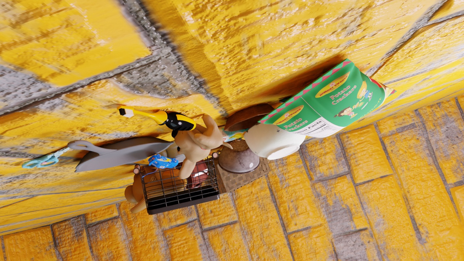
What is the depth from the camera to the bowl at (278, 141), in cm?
80.0
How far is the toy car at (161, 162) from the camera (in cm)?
79.3
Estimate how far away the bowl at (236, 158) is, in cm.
112.5
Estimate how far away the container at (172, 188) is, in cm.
99.2
